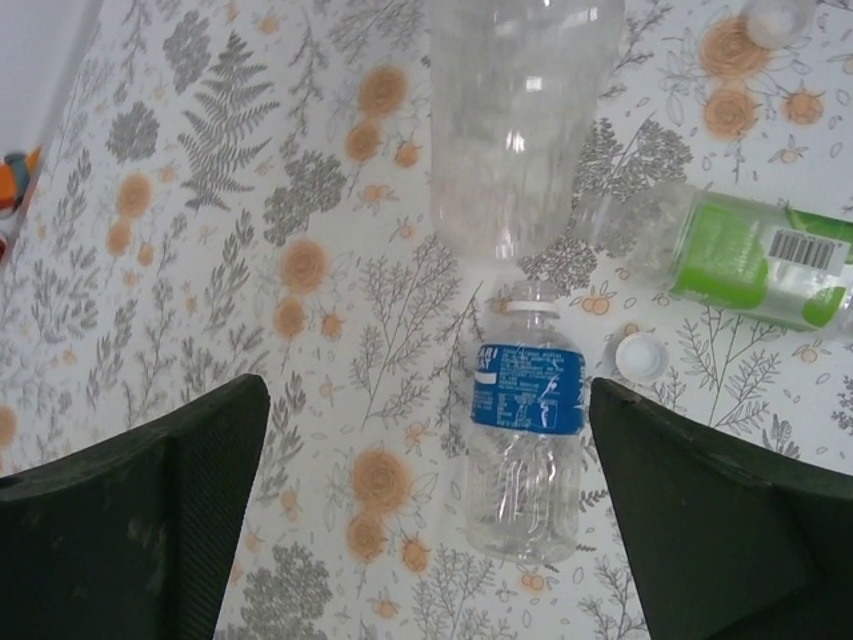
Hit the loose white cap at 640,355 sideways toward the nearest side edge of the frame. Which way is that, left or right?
right

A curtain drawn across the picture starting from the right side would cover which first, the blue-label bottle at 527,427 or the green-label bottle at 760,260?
the green-label bottle

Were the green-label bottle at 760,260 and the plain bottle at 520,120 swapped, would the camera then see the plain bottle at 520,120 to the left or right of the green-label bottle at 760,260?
right

